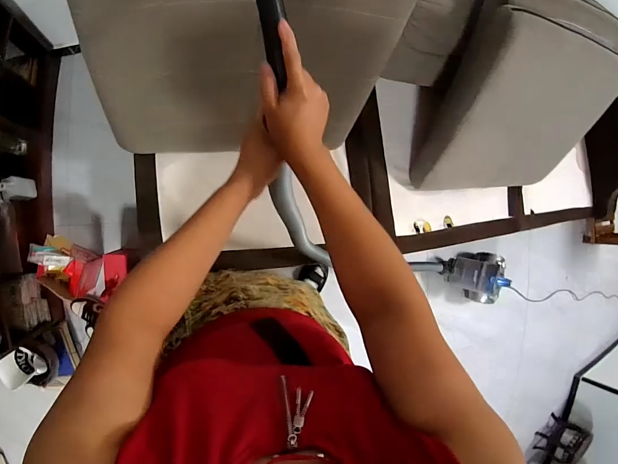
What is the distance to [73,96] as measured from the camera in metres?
1.135

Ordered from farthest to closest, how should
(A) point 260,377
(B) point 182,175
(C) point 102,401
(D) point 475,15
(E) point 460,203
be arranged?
(E) point 460,203
(B) point 182,175
(D) point 475,15
(A) point 260,377
(C) point 102,401

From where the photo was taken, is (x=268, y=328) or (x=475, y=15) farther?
(x=475, y=15)

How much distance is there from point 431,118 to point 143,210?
1043 mm

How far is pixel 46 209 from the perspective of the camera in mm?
1126

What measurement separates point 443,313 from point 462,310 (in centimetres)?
11.1

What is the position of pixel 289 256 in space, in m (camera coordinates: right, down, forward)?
(-0.086, 0.109, 1.529)

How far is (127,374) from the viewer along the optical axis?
10.82 inches

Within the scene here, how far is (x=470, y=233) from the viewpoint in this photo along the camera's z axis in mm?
1401

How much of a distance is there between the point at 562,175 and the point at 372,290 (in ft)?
5.685

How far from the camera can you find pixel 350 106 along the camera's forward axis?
0.917 metres

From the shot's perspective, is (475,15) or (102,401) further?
(475,15)

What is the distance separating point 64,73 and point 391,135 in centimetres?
141.3

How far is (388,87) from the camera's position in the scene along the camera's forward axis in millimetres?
1246

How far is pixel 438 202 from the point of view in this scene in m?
1.289

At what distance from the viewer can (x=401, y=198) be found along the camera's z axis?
49.76 inches

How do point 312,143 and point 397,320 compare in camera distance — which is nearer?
point 397,320

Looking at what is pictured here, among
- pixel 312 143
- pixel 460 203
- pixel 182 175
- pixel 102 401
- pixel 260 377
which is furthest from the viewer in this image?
pixel 460 203

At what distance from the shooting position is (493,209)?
4.534 feet

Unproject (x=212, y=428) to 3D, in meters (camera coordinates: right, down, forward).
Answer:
(-0.071, 0.165, 0.244)

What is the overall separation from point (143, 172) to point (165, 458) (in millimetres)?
1015

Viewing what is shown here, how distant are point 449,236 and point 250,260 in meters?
0.835

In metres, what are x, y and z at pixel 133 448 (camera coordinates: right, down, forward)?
(-0.117, 0.163, 0.192)
